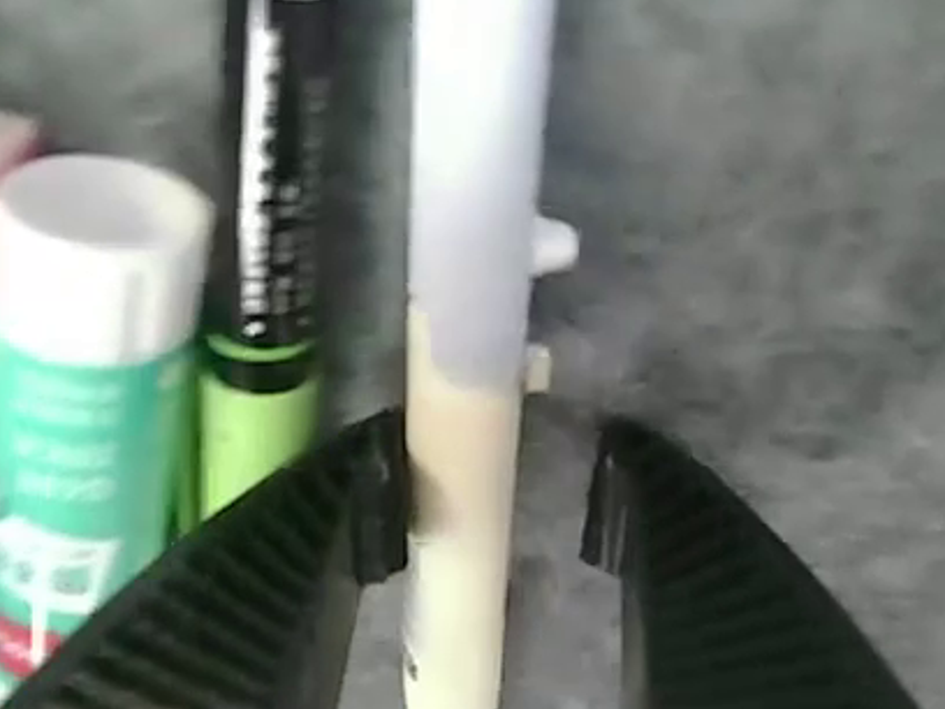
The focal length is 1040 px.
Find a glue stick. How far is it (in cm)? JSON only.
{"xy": [86, 399], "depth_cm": 9.9}
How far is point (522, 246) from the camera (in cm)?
9.9
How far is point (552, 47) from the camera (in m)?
0.099
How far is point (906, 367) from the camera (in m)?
0.113
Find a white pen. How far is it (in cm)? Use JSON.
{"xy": [480, 75], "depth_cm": 8.8}
